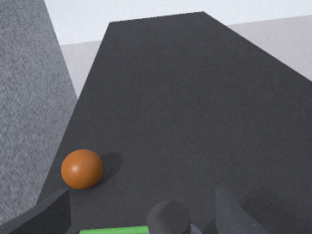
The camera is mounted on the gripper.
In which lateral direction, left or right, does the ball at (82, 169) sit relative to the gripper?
left

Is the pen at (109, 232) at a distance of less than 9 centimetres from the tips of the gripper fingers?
no

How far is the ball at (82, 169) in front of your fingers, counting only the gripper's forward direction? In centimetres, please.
21.2 centimetres

